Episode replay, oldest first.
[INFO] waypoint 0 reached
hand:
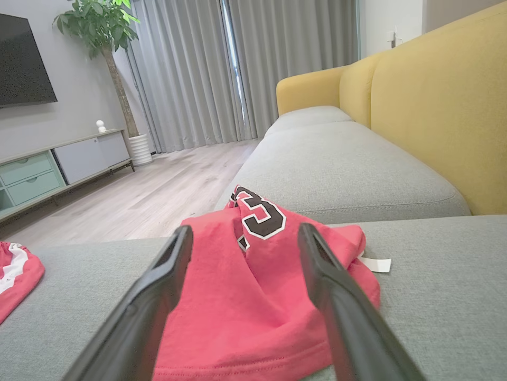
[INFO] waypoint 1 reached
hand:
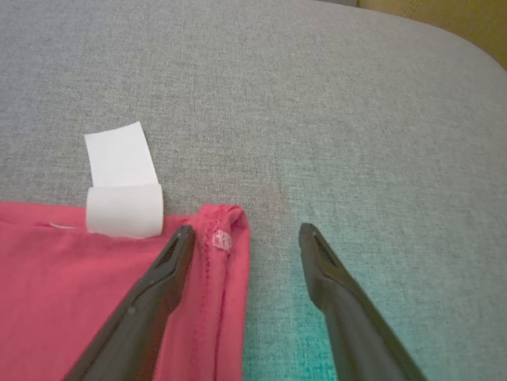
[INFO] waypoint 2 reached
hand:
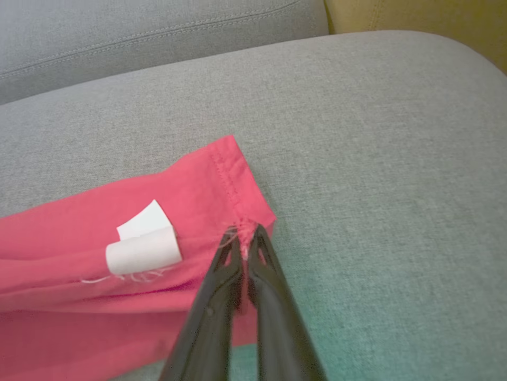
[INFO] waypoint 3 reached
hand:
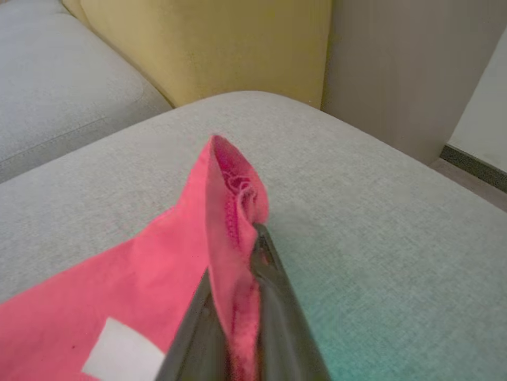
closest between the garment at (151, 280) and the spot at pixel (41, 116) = garment at (151, 280)
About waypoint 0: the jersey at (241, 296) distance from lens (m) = 0.223
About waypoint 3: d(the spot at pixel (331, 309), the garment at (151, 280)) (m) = 0.093
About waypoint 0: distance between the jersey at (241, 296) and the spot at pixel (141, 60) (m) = 4.163
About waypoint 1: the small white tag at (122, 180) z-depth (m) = 0.109
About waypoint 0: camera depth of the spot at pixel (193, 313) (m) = 0.229
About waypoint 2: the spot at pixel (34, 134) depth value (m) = 0.213
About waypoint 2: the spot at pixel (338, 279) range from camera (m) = 0.138
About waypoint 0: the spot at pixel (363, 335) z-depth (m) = 0.060
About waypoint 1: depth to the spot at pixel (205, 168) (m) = 0.121
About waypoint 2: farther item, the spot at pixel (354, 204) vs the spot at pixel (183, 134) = spot at pixel (183, 134)
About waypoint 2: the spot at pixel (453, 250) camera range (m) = 0.144
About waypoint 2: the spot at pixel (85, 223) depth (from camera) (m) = 0.147
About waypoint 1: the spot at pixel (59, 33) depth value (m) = 0.146
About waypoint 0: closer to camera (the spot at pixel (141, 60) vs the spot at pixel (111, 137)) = spot at pixel (111, 137)
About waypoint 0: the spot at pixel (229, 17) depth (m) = 3.281
